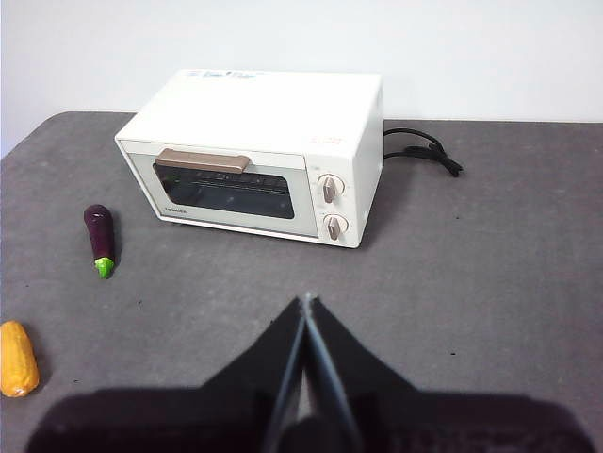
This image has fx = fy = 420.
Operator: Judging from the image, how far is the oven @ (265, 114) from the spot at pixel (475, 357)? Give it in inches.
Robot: 17
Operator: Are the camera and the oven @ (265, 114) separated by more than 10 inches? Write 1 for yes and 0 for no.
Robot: 1
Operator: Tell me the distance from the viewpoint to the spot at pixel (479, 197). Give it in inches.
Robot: 29
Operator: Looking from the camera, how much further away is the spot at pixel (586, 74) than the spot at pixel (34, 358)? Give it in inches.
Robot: 7
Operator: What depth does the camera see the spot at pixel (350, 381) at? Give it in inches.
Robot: 3
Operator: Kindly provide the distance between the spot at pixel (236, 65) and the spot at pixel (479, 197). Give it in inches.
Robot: 23
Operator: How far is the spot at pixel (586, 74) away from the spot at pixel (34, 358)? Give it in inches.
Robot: 40
